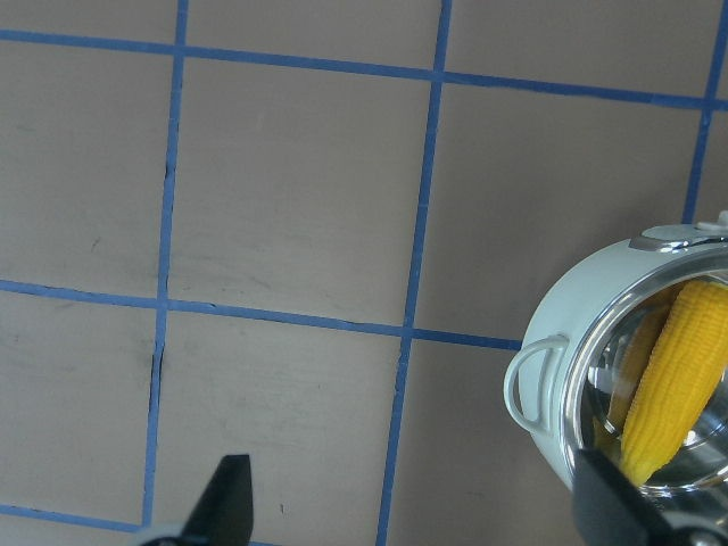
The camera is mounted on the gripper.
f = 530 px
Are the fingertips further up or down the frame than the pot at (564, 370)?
Down.

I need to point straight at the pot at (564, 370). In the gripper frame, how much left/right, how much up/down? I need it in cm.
12.5 cm right, 3.1 cm down.

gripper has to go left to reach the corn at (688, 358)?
No.

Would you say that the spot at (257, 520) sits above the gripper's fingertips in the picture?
No.

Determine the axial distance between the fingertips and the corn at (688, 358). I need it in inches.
9.3 in.

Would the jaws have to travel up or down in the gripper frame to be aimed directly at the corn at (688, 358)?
Down.

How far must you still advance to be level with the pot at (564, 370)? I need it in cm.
20.4 cm.

